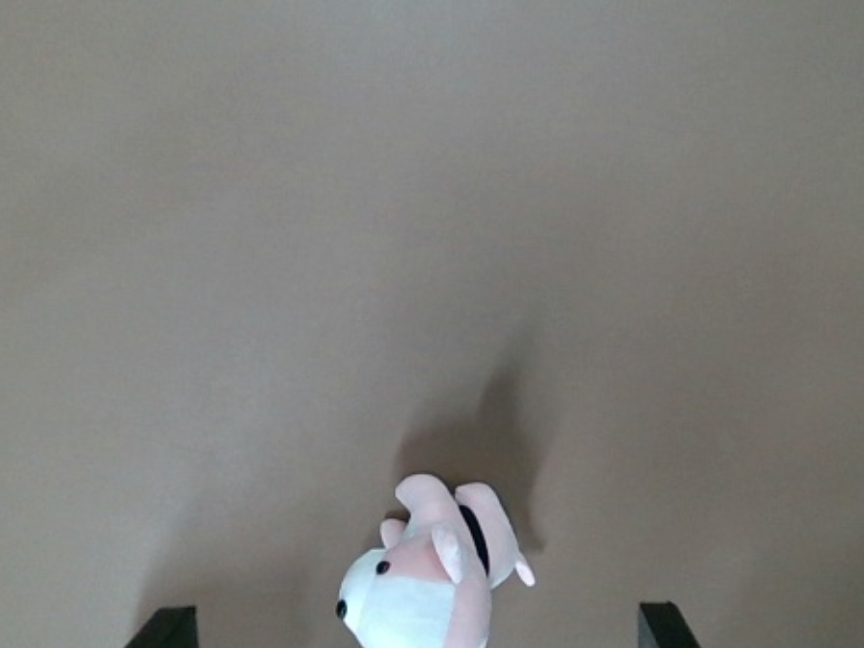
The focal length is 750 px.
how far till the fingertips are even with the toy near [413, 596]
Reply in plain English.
The remaining forward travel before the fingers are even with the toy near [413, 596] is 34.9 cm.
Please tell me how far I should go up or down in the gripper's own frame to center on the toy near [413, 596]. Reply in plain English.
The up/down offset of the toy near [413, 596] from the tool axis, in the tool frame, is 16.1 cm down.
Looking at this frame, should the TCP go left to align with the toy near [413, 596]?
yes
